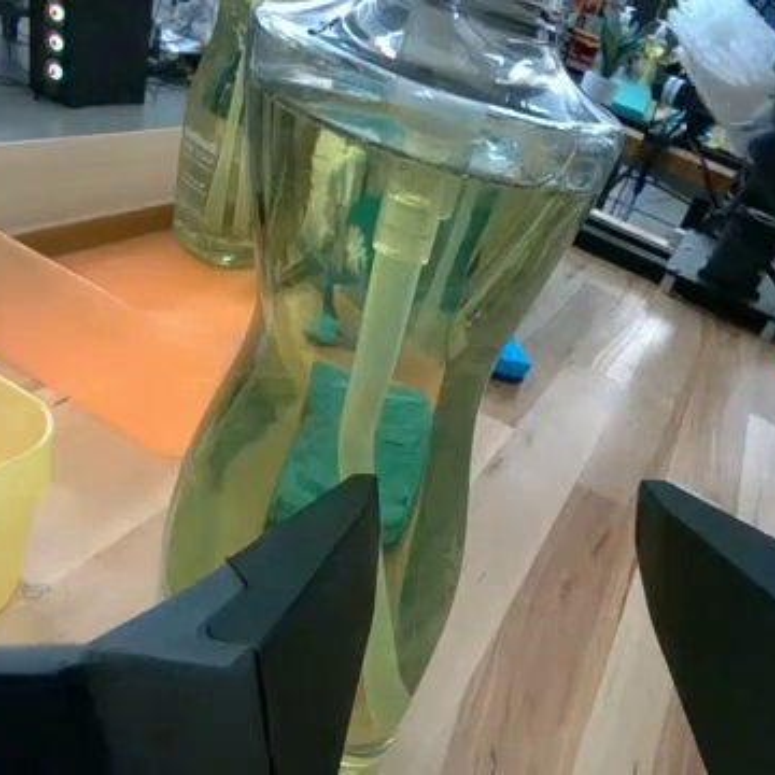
The up/down move of the end effector in its own frame that lines it up with the soap bottle at (379, 323) is 1.1 in up.
To be level with the soap bottle at (379, 323), the gripper must still advance 0.6 in.
The soap bottle at (379, 323) lies to the gripper's left.
